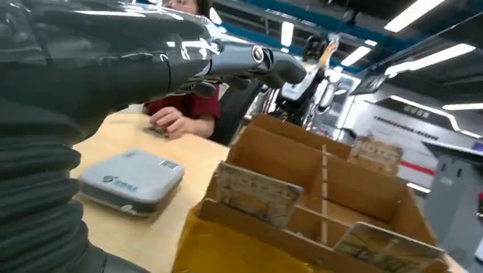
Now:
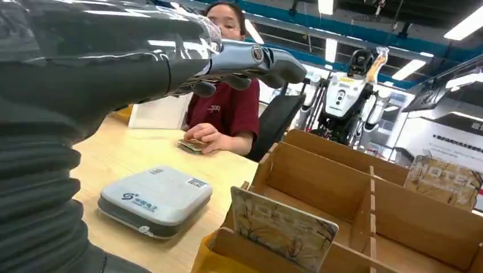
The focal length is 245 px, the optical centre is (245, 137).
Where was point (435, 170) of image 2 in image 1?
[371, 147]
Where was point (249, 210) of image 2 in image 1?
[233, 182]
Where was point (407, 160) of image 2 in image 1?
[352, 139]
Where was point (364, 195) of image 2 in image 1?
[318, 169]
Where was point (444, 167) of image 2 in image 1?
[377, 144]
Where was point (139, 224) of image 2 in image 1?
[122, 203]
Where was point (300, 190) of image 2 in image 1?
[265, 167]
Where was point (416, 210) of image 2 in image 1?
[355, 178]
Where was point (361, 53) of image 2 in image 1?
[315, 39]
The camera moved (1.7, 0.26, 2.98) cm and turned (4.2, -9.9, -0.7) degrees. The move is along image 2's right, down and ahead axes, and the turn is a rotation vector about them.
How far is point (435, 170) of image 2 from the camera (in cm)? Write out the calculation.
Same point in image 1: (371, 147)
Lens distortion: small
Corrected for the turn = (371, 147) rotated by (-4.2, 9.9, 0.7) degrees = (431, 169)
Disparity in x = 431 - 435 = -4 px, too small to triangulate
Depth by eye ≈ 21.4 cm
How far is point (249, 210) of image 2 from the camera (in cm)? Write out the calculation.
Same point in image 1: (233, 182)
Lens distortion: small
Corrected for the turn = (233, 182) rotated by (-4.2, 9.9, 0.7) degrees = (275, 201)
Disparity in x = 275 - 249 = 26 px
Pixels from centre = 275 - 245 = 30 px
Depth = (focal length * move right - pixels from centre * move ahead) / disparity = (245 * 1.7 - 30 * 2.98) / 26 = (416.5 - 89.4) / 26 = 327.1 / 26 = 12.6 cm
